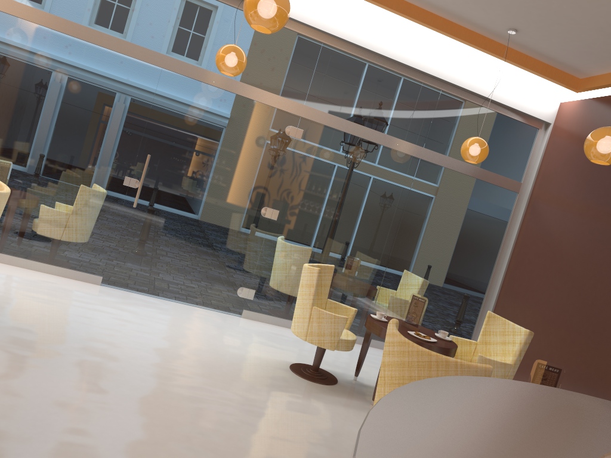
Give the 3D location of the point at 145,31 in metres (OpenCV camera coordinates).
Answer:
(-1.72, -2.12, 5.69)

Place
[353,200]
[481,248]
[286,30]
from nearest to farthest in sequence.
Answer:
[286,30] < [353,200] < [481,248]

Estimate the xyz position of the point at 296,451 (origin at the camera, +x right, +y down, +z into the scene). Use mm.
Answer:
(-59, 1420, 3379)

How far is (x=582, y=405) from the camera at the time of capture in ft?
6.59

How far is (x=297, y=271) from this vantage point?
6471mm

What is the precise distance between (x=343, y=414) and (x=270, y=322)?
2356 mm

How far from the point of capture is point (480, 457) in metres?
1.18

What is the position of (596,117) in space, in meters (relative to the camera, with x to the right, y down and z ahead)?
(3.51, -1.35, 6.37)

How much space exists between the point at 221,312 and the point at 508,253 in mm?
3905

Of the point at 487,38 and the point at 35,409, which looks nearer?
the point at 35,409

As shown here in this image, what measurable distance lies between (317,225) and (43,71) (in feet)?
11.2

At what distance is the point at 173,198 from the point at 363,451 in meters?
5.27

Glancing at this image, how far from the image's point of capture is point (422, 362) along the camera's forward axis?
2.75 meters

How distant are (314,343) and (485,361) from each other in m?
1.56

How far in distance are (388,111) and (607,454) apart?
17.9 feet

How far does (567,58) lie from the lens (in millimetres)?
6096

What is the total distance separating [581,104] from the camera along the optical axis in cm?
667

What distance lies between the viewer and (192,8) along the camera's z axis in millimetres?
5788

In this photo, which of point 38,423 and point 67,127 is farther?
point 67,127

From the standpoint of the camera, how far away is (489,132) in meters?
6.92

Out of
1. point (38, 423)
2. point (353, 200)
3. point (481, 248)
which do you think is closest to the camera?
point (38, 423)

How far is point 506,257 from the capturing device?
7185 millimetres
